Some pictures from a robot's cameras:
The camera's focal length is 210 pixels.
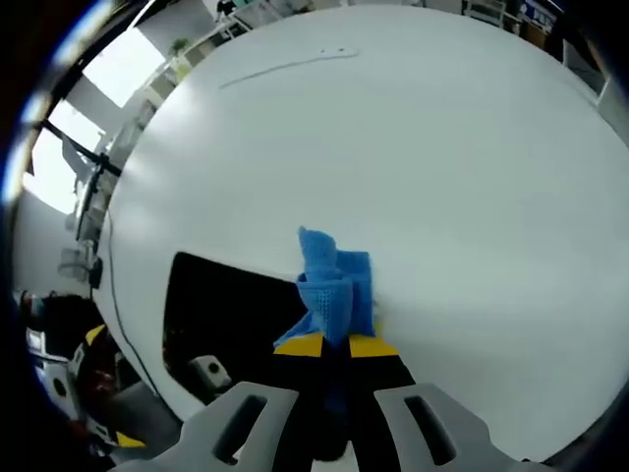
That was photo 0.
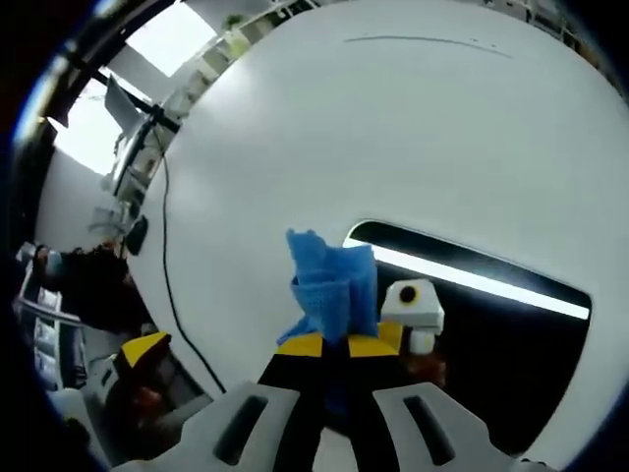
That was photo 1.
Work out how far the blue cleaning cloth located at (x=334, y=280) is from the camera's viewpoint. The depth is 102 mm.
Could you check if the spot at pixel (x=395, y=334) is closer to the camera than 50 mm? No.
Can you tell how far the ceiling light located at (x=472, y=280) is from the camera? Roughly 107 mm from the viewpoint.
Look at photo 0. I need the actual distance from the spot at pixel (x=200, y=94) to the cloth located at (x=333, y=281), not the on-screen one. Roughly 547 mm.
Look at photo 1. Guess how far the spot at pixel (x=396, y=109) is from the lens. Approximately 165 mm.
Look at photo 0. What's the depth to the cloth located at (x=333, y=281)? Around 99 mm.
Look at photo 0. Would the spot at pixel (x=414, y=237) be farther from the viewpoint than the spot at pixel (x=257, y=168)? No.
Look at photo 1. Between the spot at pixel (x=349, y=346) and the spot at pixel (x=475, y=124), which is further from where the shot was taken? The spot at pixel (x=475, y=124), by depth.
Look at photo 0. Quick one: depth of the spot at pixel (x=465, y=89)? It's about 169 mm away.
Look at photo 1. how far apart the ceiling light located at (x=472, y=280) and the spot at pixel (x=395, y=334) That's roughly 61 mm.
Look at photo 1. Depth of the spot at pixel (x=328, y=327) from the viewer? 97 mm or so.
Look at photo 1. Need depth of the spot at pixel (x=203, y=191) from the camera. 247 mm or so.
